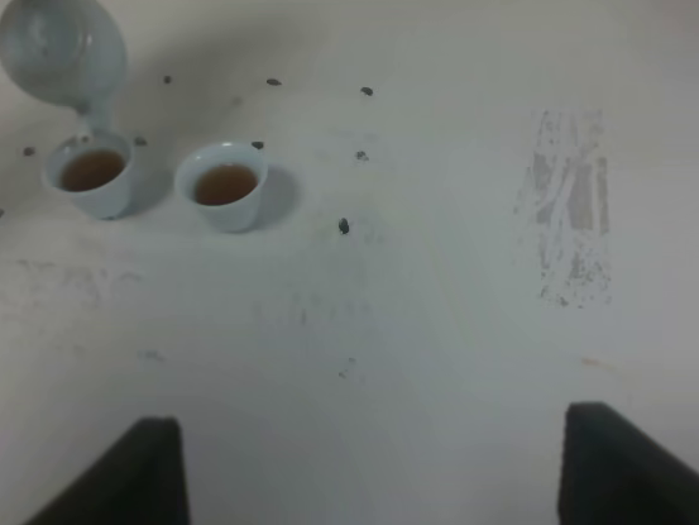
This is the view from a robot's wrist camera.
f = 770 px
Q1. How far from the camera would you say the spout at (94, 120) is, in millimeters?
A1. 525

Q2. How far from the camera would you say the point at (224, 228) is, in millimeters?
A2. 485

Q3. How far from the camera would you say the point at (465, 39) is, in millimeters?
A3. 598

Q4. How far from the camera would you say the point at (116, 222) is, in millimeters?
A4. 505

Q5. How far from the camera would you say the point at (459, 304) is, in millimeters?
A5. 444

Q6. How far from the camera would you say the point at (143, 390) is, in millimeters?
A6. 424

